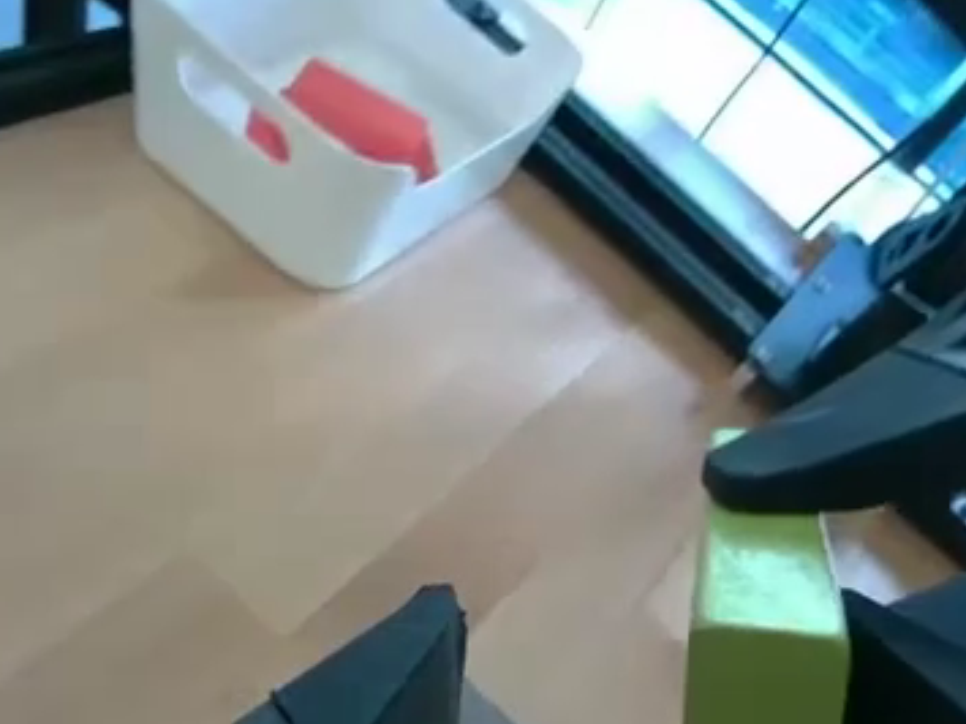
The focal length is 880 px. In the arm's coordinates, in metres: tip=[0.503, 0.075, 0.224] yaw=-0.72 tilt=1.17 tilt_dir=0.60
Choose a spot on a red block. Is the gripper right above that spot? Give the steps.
Red block: at (357, 110)
Where the gripper would land: (625, 638)
Error right in the image ≈ -0.041 m
Error up in the image ≈ 0.332 m
Image right, in the arm's axes = (cos(yaw), sin(yaw)) = (cos(-0.72), sin(-0.72)) = (0.752, -0.659)
Image up, in the arm's axes = (-sin(yaw), cos(yaw)) = (0.659, 0.752)
Move = error right · image right + error up · image up = -0.041 · (0.752, -0.659) + 0.332 · (0.659, 0.752) = (0.188, 0.277) m
Goal = tip + move = (0.503, 0.075) + (0.188, 0.277) = (0.691, 0.352) m
Length of the move = √(0.188² + 0.277²) = 0.335 m
Lined up (within 0.02 m)? 0.335 ≥ 0.02, so no
